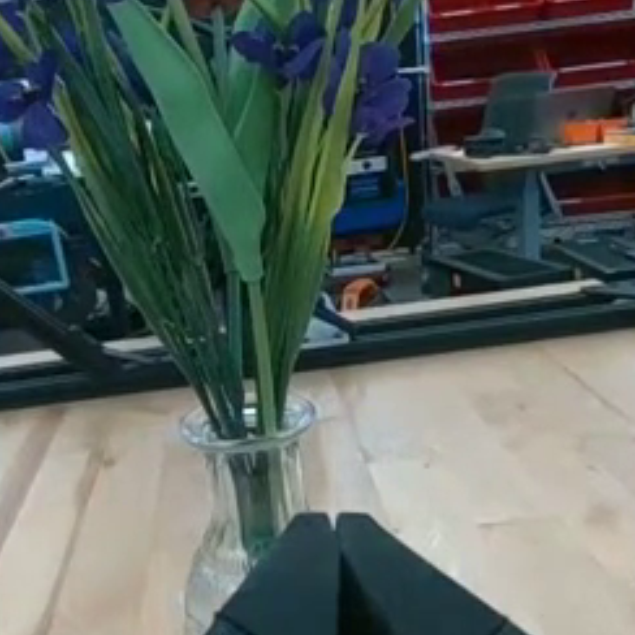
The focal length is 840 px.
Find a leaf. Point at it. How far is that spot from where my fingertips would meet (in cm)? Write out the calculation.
Where the fingertips would meet: pixel (339, 544), depth ≈ 10.9 cm
Leaf: pixel (232, 196), depth ≈ 26.9 cm
Ahead = object depth - fingertip depth = 26.9 - 10.9 = 16.0 cm
Right of the fingertips ≈ -1.8 cm
Down from the fingertips ≈ -8.4 cm
Total distance = √(ahead² + right² + down²) = √(16.0² + (-1.8)² + (-8.4)²) = 18.2 cm
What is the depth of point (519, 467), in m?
0.530
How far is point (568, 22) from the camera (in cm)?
394.7
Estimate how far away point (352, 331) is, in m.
0.784
